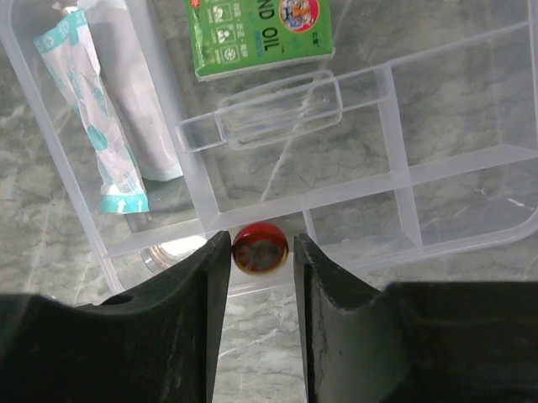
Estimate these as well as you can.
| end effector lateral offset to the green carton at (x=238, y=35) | 1.1 cm left |
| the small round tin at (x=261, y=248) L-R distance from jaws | 0.3 cm left |
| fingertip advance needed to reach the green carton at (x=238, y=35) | 4.8 cm |
